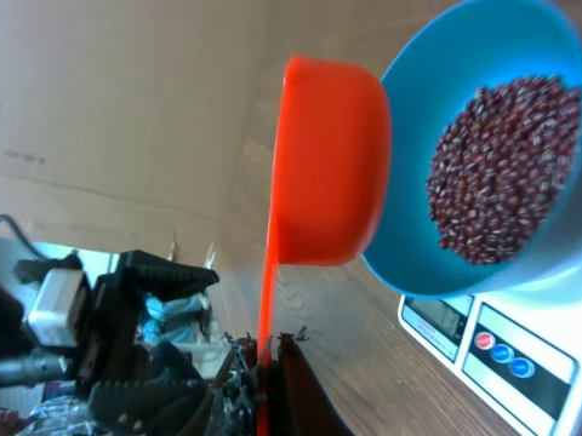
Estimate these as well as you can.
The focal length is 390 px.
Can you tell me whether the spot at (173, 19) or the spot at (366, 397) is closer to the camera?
The spot at (366, 397).
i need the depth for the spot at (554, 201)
Approximately 21.1cm.
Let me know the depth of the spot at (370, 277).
Approximately 42.2cm.
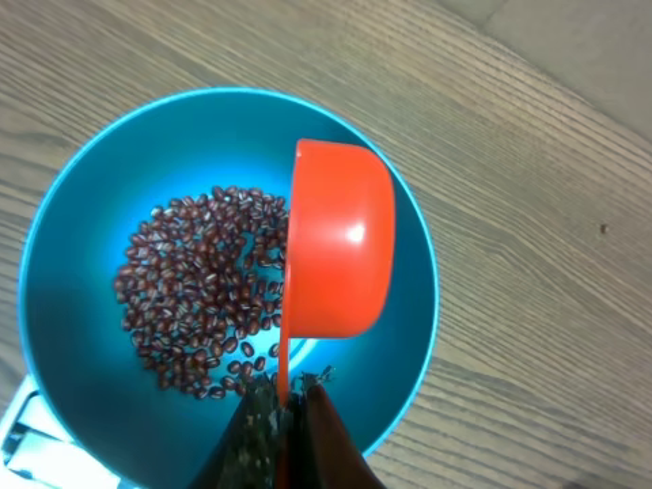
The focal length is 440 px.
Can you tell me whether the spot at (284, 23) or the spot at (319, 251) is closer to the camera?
The spot at (319, 251).
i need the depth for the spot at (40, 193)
Approximately 24.9cm.
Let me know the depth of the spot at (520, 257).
Approximately 34.0cm.
